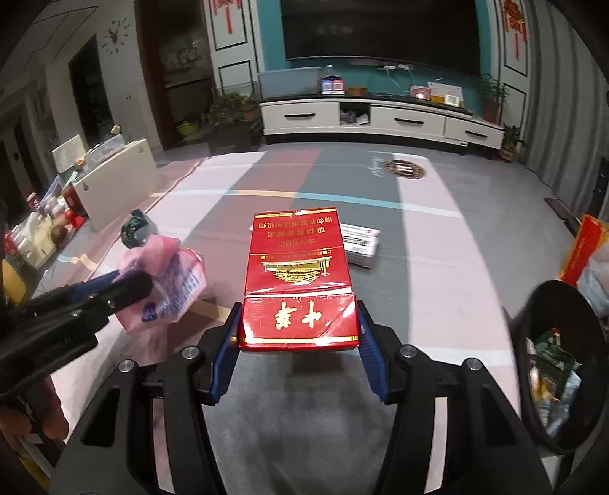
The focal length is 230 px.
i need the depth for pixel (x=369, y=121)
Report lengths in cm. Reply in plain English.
The depth of pixel (x=369, y=121) is 168.1 centimetres.
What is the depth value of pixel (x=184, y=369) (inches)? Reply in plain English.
Pixel (x=184, y=369) has a depth from the camera of 2.5 inches.
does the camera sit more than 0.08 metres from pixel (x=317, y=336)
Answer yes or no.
Yes
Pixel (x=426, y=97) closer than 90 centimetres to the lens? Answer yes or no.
No
